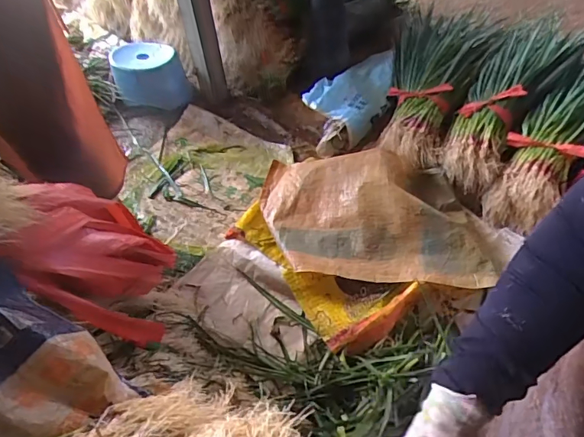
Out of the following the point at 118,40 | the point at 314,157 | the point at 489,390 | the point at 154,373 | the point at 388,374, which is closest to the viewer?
the point at 489,390

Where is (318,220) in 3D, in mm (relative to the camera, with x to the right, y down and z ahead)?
(80, 6, 1406)

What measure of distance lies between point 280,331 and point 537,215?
0.83m

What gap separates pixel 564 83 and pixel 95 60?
179.3 cm

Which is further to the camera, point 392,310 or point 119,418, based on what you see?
point 392,310

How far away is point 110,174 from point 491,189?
1133 mm

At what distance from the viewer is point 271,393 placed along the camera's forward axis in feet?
3.71

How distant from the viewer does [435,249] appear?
1.33 meters

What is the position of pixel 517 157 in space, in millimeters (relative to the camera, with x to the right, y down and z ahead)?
(690, -186, 1414)

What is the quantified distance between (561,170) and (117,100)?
158.0cm

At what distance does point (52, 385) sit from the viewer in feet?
2.06

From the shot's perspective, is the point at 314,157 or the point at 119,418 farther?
the point at 314,157

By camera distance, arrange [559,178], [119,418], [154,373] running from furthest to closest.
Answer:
[559,178], [154,373], [119,418]

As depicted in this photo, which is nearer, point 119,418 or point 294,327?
point 119,418

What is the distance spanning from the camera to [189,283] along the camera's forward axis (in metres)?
1.38

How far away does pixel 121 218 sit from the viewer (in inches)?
39.33

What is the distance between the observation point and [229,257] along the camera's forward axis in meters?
1.40

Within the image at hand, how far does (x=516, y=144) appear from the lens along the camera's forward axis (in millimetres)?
1438

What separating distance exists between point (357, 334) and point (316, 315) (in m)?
0.12

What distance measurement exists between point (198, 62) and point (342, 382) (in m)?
1.27

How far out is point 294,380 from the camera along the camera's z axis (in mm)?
1148

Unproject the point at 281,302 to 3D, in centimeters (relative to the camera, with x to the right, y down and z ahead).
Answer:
(-3.0, 24.4, 134.2)

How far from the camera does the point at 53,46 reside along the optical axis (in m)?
1.00
